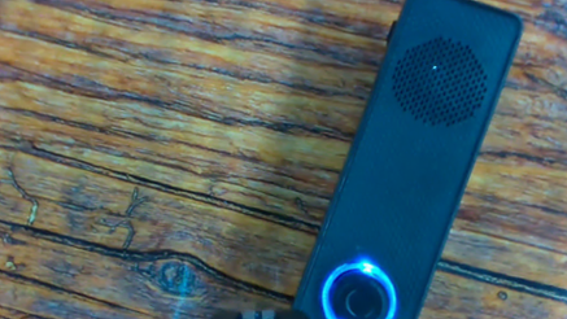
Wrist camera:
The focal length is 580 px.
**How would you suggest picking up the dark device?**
Grip it gently by its long sides.

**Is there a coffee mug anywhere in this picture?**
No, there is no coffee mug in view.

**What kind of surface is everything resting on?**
It is a brown wooden surface with dark grain lines and a knot.

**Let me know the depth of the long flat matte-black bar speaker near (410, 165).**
roughly 11.5 inches

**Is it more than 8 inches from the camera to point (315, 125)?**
yes

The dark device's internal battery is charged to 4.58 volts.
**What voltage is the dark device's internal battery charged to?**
It is charged to 4.58 volts.

